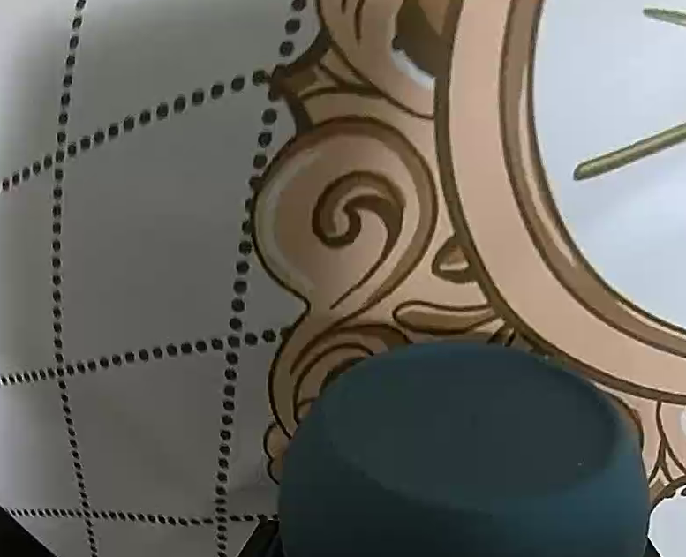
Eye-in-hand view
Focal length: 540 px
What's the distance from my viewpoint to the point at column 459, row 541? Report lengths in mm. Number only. 72
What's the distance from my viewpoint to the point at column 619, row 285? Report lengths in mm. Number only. 118
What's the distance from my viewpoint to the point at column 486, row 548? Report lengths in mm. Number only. 71
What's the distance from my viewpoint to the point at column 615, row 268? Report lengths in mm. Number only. 116
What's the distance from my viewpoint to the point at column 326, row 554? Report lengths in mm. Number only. 83
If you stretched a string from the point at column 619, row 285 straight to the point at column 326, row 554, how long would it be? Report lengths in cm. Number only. 9.0
